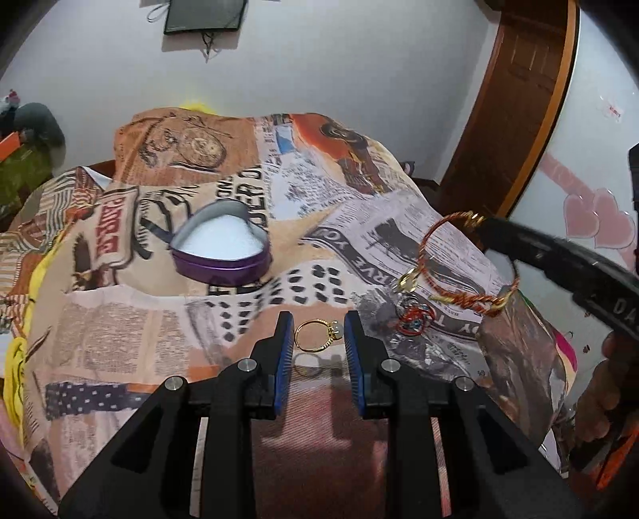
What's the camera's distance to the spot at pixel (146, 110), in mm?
It's about 909 mm away.

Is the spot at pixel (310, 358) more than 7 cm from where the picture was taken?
Yes

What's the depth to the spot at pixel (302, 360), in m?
About 0.149 m.

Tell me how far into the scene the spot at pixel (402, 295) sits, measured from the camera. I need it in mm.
Close to 215 mm.

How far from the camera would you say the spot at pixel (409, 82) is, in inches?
Somewhere near 52.7 in.

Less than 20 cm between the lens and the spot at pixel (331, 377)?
Yes

